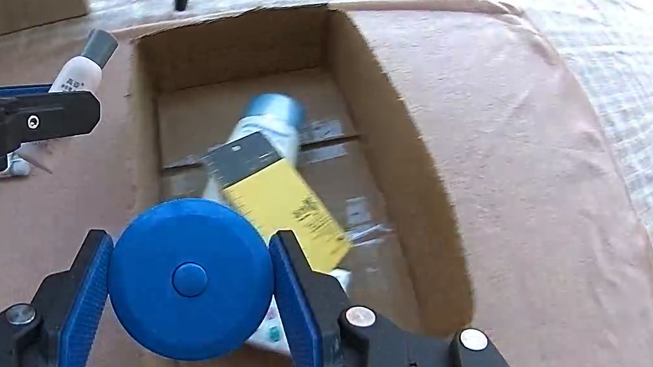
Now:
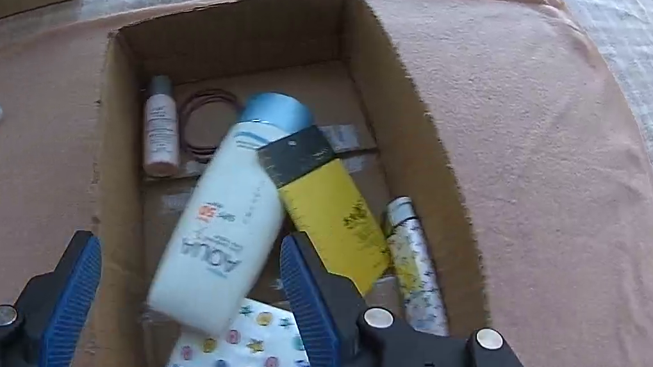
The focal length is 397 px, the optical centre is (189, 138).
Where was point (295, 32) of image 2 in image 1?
[288, 42]
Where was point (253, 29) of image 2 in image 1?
[253, 39]
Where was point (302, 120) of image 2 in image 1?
[296, 115]
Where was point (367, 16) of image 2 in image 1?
[349, 28]
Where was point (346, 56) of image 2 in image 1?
[331, 62]
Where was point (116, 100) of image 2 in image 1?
[140, 98]
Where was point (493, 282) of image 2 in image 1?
[468, 244]
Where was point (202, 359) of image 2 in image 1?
hidden
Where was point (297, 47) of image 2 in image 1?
[289, 55]
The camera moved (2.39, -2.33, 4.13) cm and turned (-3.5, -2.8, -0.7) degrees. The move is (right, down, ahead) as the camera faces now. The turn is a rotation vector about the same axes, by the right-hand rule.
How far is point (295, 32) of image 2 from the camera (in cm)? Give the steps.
Same point in image 1: (288, 42)
Lens distortion: small
Without the rotation = (288, 42) rotated by (3.5, 2.8, 0.7) degrees = (312, 16)
Disparity in x = 312 - 295 = 17 px
Pixels from centre = 312 - 189 = 123 px
Depth = (focal length · move right - pixels from centre · move ahead) / disparity = (397 · 2.39 - 123 · 4.13) / 17 = (948.83 - 507.99) / 17 = 440.84 / 17 = 25.9 cm
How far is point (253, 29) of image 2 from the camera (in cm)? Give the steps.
Same point in image 1: (253, 39)
Lens distortion: small
Without the rotation = (253, 39) rotated by (3.5, 2.8, 0.7) degrees = (276, 13)
Disparity in x = 276 - 253 = 23 px
Pixels from centre = 276 - 189 = 87 px
Depth = (focal length · move right - pixels from centre · move ahead) / disparity = (397 · 2.39 - 87 · 4.13) / 23 = (948.83 - 359.31) / 23 = 589.52 / 23 = 25.6 cm
